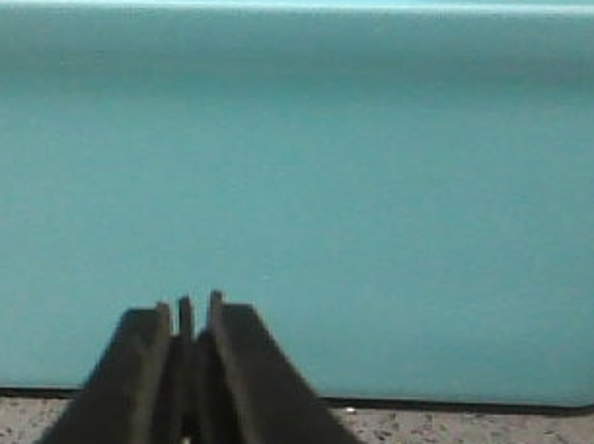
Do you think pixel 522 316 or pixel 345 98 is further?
pixel 522 316

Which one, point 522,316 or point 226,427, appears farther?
point 522,316

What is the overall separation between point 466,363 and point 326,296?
0.039m

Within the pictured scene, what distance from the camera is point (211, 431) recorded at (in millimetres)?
108

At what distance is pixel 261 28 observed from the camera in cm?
18.4

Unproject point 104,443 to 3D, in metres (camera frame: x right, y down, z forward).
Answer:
(-0.017, 0.019, 0.084)

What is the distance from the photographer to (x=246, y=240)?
0.212 metres

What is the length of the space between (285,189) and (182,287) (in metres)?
0.035

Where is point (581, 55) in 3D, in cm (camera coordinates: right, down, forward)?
(5.4, -3.2, 19.1)

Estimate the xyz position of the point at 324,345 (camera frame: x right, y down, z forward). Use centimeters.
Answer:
(0.6, 2.9, 23.0)

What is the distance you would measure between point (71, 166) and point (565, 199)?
0.105 metres

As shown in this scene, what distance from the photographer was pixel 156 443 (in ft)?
0.311

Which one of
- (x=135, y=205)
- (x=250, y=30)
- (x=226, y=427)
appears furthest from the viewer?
(x=135, y=205)

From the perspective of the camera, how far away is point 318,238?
0.212 m

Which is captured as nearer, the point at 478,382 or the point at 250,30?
the point at 250,30

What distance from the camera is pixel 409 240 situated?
0.702 feet

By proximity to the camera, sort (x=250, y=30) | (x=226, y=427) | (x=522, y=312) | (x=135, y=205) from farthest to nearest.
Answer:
(x=522, y=312) → (x=135, y=205) → (x=250, y=30) → (x=226, y=427)

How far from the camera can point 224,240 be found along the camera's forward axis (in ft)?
0.693

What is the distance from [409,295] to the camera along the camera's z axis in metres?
0.222

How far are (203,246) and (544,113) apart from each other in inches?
3.00

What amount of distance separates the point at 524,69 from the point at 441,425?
0.092m

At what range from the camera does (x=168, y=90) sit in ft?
0.624

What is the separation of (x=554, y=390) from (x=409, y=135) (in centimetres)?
8.1
